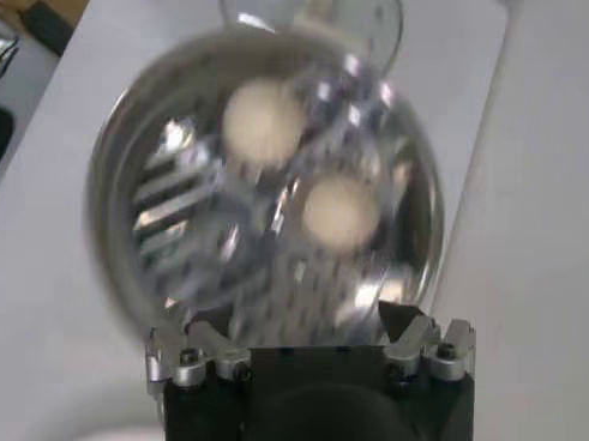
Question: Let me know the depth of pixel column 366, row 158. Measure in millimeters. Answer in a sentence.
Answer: Pixel column 366, row 158 sits 380 millimeters from the camera.

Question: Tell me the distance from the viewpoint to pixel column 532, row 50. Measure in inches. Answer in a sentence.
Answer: From where the picture was taken, pixel column 532, row 50 is about 26.8 inches away.

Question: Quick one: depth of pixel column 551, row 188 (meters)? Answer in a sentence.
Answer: From the viewpoint of this photo, pixel column 551, row 188 is 0.655 meters away.

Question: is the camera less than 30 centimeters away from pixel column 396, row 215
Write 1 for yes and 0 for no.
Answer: 0

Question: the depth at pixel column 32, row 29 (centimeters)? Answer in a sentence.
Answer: Pixel column 32, row 29 sits 113.1 centimeters from the camera.

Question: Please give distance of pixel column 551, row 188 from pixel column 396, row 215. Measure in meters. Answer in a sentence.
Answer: Between pixel column 551, row 188 and pixel column 396, row 215, the distance is 0.435 meters.

